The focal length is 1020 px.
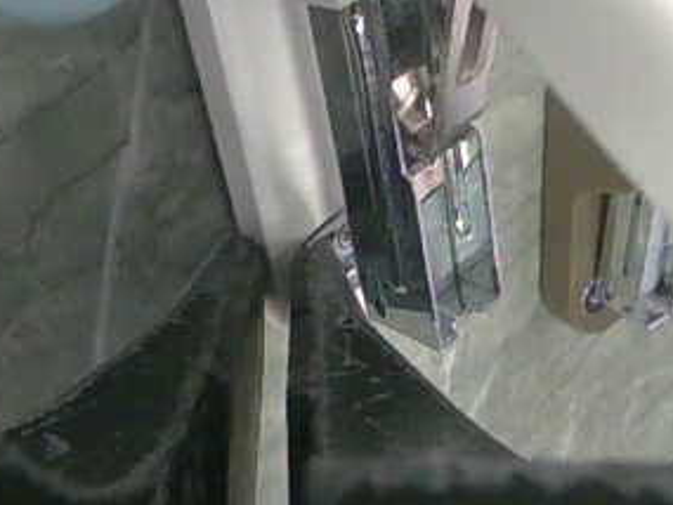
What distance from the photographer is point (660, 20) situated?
0.268 ft

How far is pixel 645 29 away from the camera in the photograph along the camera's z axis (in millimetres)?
83

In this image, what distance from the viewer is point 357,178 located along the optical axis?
0.13 m

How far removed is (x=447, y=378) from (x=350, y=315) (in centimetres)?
9.6

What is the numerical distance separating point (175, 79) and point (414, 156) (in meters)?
0.03

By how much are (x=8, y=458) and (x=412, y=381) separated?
0.194 ft

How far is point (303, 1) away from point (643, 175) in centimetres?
4.8

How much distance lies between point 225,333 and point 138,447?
0.03m

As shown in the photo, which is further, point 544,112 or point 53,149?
point 544,112

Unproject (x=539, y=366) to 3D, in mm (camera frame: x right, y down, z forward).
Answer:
(44, 24, 224)

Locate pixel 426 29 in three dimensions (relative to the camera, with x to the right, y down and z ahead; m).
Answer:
(0.011, -0.028, 0.127)

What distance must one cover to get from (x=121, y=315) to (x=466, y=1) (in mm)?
65

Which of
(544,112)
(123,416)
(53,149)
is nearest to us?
(123,416)

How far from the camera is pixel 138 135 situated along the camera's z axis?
0.14 m

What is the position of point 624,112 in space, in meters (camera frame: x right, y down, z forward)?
(0.026, -0.013, 0.090)

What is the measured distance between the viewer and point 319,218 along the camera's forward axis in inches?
5.64

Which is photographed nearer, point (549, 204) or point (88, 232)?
point (88, 232)

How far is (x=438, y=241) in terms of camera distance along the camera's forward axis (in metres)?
0.14

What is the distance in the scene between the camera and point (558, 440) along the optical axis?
241 mm

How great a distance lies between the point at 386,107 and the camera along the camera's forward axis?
12.7 cm

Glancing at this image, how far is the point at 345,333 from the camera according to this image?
10.4 cm

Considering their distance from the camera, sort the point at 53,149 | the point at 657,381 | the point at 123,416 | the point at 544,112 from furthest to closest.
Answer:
the point at 657,381 > the point at 544,112 > the point at 53,149 > the point at 123,416

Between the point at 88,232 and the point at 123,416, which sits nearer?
the point at 123,416
